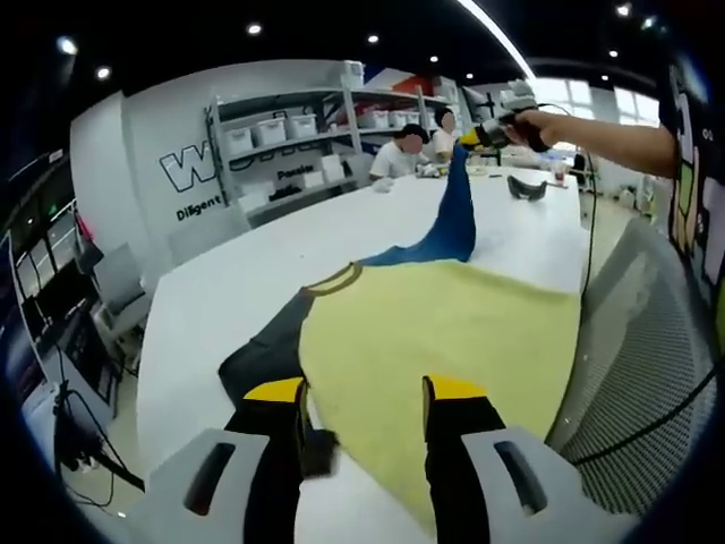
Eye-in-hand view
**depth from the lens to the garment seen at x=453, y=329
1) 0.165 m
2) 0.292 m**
2

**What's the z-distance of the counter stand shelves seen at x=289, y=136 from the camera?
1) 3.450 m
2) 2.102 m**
2

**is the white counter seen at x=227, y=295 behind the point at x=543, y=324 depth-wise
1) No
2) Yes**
2

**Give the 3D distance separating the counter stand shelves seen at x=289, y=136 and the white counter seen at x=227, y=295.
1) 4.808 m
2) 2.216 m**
2

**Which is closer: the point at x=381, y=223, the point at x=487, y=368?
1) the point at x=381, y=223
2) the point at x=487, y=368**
2

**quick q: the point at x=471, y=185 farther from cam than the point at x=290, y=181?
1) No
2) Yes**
1

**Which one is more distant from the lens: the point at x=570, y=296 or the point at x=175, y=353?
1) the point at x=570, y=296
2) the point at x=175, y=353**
2

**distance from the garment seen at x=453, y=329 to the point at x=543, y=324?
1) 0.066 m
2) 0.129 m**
2

